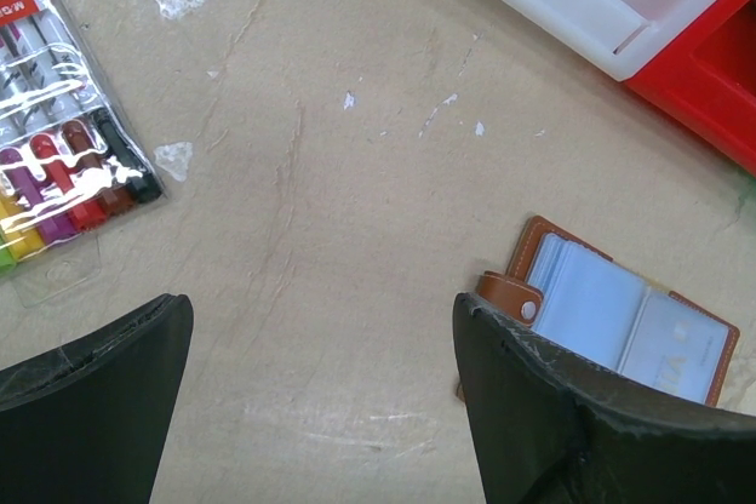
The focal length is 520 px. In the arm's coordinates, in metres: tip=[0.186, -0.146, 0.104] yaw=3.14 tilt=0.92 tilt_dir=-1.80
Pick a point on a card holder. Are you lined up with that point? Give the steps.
Card holder: pixel (586, 303)
Going straight down, the gripper lands at: (269, 284)
Offset right in the picture ≈ 0.165 m
Offset up in the picture ≈ -0.012 m
Picture right, in the arm's axes = (cos(yaw), sin(yaw)) = (cos(3.14), sin(3.14)) = (-1.000, 0.002)
Picture up, in the arm's axes = (-sin(yaw), cos(yaw)) = (-0.002, -1.000)
Move = offset right · picture right + offset up · picture up = 0.165 · (-1.000, 0.002) + (-0.012) · (-0.002, -1.000) = (-0.165, 0.012) m
Target = tip + move = (0.186, -0.146) + (-0.165, 0.012) = (0.021, -0.134) m
Length of the move = √((-0.165)² + 0.012²) = 0.165 m
Lined up (within 0.02 m)? 0.165 ≥ 0.02, so no
